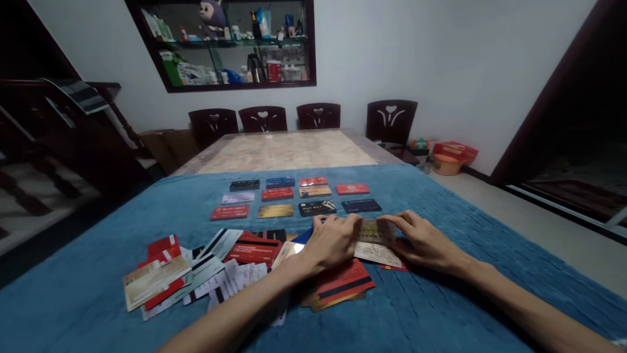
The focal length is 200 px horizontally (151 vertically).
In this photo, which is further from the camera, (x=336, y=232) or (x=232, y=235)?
(x=232, y=235)

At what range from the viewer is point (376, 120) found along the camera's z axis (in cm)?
188.2

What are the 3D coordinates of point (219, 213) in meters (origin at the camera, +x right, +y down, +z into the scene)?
(-0.235, 0.123, 0.497)

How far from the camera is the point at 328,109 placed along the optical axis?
1890 mm

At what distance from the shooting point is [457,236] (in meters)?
0.414

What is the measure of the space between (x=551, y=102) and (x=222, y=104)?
7.911 ft

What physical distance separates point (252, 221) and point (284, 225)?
0.081 meters

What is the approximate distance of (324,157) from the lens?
0.885 meters

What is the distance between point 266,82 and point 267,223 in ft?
6.005

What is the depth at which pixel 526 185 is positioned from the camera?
194.2 centimetres

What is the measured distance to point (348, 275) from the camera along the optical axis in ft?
1.049

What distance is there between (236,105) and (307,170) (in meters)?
1.492

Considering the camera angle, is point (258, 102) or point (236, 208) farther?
point (258, 102)

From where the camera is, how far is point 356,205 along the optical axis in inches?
20.32

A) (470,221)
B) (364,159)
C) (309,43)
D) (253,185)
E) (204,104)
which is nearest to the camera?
(470,221)

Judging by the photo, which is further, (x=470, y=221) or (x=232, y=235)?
(x=470, y=221)

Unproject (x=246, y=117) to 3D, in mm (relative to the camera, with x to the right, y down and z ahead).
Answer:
(-623, -726, 1840)

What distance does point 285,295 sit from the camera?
29.0cm

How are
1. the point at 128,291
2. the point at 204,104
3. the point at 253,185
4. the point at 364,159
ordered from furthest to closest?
1. the point at 204,104
2. the point at 364,159
3. the point at 253,185
4. the point at 128,291

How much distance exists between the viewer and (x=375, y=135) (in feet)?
6.348

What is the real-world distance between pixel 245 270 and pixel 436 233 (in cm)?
31.9

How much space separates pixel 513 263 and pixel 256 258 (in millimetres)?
433

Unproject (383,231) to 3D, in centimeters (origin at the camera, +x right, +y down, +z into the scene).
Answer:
(12.8, 13.4, 38.0)
